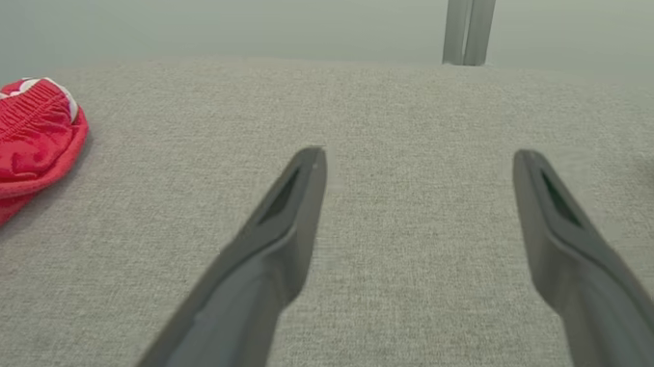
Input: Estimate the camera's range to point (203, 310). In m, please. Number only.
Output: 0.072
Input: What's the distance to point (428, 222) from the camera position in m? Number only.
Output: 0.277
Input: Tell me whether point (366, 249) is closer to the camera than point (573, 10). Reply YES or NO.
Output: YES
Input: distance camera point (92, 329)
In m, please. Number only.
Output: 0.243
